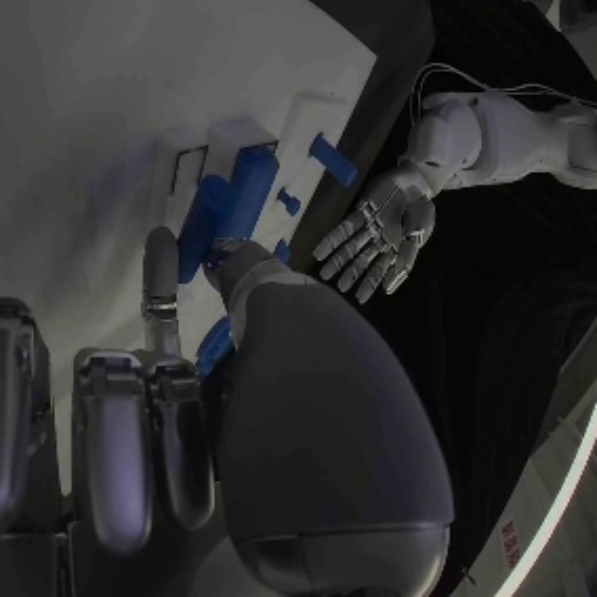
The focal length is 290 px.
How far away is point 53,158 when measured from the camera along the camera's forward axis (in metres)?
0.066

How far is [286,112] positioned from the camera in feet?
0.624

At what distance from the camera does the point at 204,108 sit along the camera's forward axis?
0.120 meters

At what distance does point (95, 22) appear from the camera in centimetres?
5.5

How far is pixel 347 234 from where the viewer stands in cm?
38.9

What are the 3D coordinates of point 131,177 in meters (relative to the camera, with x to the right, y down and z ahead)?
(-0.070, -0.044, 0.104)

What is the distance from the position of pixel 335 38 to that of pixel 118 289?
0.694 ft

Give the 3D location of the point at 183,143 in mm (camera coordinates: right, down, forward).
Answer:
(-47, -56, 110)

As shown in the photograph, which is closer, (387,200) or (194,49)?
(194,49)

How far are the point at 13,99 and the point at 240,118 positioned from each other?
0.120 meters

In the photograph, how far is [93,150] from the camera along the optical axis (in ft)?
0.261

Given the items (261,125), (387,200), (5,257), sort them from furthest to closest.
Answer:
1. (387,200)
2. (261,125)
3. (5,257)

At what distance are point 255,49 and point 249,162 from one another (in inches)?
1.96

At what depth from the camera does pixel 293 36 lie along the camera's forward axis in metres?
0.146

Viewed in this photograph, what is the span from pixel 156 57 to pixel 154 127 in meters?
0.025

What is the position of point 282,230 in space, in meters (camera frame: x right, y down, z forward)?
(-0.017, -0.066, 0.338)

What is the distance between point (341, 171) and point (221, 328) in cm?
20.5

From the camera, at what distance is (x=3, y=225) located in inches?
2.25

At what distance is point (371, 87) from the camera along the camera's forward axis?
336 millimetres

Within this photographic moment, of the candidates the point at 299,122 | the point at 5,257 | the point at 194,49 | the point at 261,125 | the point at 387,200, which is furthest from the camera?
the point at 387,200

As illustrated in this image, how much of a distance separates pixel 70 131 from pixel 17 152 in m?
0.019

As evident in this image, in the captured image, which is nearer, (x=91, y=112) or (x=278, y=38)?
(x=91, y=112)

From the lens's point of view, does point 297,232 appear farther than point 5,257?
Yes
